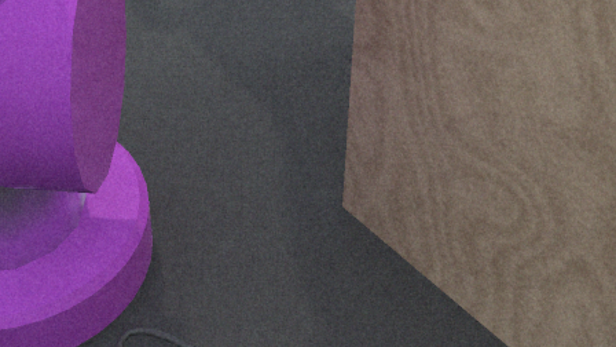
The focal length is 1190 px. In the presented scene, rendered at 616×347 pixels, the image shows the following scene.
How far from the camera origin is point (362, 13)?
1.691ft

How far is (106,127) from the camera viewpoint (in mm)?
506

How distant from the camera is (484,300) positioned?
54.3cm

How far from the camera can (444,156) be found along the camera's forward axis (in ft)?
1.69

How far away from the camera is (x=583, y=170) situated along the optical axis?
450 millimetres

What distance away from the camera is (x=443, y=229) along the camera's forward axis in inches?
21.35

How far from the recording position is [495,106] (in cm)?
47.4

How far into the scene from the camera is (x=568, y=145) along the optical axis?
451mm

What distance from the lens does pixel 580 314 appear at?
1.613ft
